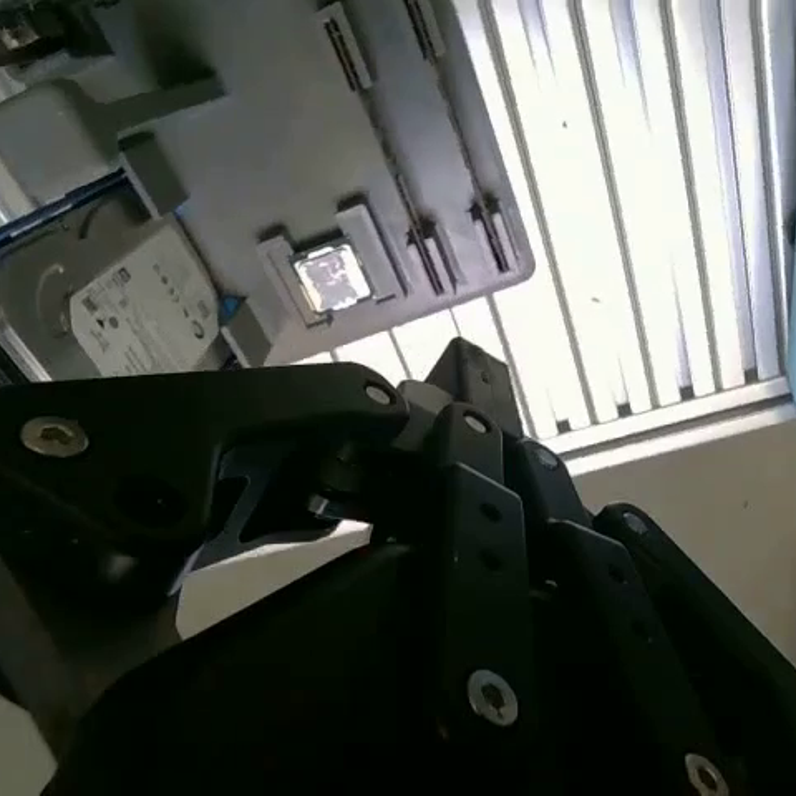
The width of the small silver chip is 1.4 inches.
